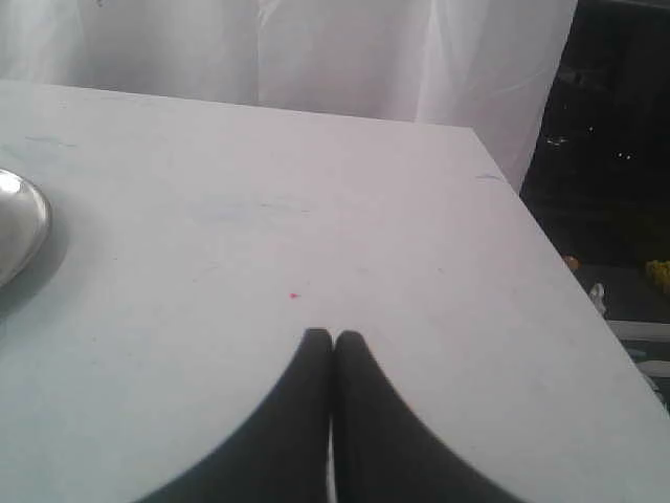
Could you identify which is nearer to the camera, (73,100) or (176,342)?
(176,342)

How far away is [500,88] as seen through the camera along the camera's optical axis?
0.734 meters

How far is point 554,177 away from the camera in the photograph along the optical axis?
6.304 feet

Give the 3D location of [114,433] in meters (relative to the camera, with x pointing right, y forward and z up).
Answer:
(-0.121, 0.288, -0.115)

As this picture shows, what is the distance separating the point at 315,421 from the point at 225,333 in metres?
0.296

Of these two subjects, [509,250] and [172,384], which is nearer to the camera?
[172,384]

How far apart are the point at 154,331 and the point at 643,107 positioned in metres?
1.911

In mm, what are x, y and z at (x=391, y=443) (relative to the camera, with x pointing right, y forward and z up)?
(7, 66, -28)

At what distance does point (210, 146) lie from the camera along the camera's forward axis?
1.963ft

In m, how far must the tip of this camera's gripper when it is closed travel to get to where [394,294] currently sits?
0.295

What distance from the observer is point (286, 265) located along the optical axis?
428mm

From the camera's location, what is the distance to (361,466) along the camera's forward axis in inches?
2.43

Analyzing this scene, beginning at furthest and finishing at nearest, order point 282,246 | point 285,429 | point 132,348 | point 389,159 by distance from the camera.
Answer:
1. point 389,159
2. point 282,246
3. point 132,348
4. point 285,429

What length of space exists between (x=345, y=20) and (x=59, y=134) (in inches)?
15.13

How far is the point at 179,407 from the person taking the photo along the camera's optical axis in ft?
1.005

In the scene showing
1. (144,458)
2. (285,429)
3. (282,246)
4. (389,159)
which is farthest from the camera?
(389,159)

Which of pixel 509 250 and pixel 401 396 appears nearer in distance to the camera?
pixel 401 396

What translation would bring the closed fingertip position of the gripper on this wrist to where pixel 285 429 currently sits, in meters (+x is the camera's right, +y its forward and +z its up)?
(-0.006, -0.048, 0.004)

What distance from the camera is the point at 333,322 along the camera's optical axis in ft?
0.342

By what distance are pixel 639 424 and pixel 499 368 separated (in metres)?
0.087

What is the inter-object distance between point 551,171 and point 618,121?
26.9 centimetres

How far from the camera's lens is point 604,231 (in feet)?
5.871

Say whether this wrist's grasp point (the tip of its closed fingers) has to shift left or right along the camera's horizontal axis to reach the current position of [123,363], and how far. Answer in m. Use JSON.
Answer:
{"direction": "left", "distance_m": 0.133}

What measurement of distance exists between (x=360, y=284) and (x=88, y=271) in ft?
0.690

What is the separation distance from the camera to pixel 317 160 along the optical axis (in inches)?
23.46

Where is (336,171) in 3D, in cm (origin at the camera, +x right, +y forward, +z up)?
(0.3, 57.8, 6.1)

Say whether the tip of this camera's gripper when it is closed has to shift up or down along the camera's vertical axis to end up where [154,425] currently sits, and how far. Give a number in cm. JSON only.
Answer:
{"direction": "down", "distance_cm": 8.1}
